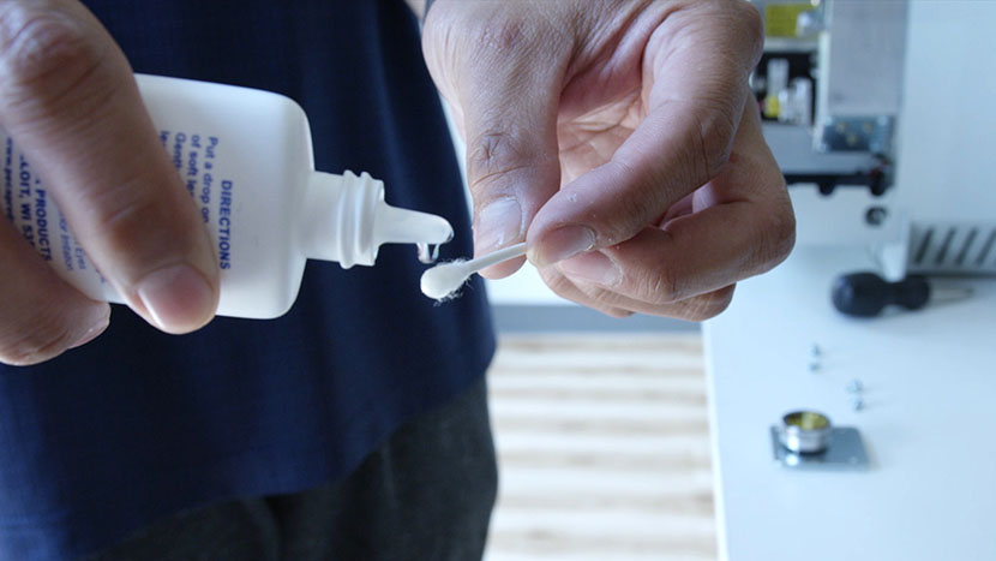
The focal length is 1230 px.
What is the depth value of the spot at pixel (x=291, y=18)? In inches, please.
The camera is 12.1in from the spot at pixel (x=291, y=18).

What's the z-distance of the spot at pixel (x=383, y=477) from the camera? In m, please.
Its depth is about 0.352m.

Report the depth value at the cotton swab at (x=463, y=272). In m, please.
The camera is 0.261m from the cotton swab at (x=463, y=272).

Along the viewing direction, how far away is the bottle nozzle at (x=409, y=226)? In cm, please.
I'd estimate 25.3cm.

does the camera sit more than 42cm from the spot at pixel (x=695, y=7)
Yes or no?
No

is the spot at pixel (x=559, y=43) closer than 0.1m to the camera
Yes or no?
No

